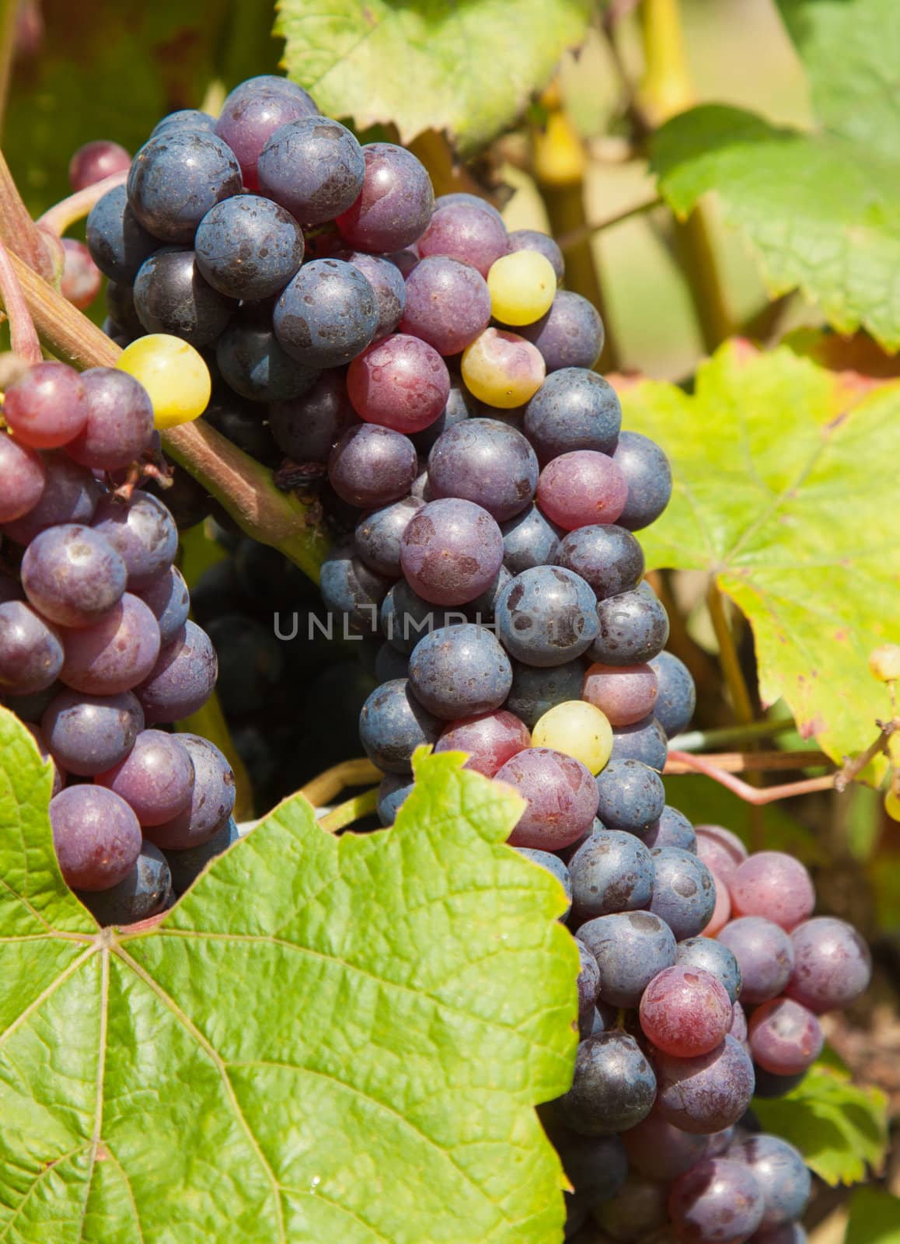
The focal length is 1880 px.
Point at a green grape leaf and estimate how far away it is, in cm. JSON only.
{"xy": [831, 1123], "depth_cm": 33.0}
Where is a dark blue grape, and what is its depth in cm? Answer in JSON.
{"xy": [180, 180], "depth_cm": 24.9}
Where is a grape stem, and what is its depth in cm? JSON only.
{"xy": [77, 204], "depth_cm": 28.2}
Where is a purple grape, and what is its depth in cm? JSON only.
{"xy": [201, 799], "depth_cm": 25.4}
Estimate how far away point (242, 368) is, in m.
0.26
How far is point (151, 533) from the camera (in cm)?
24.0
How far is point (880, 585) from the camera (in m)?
0.33
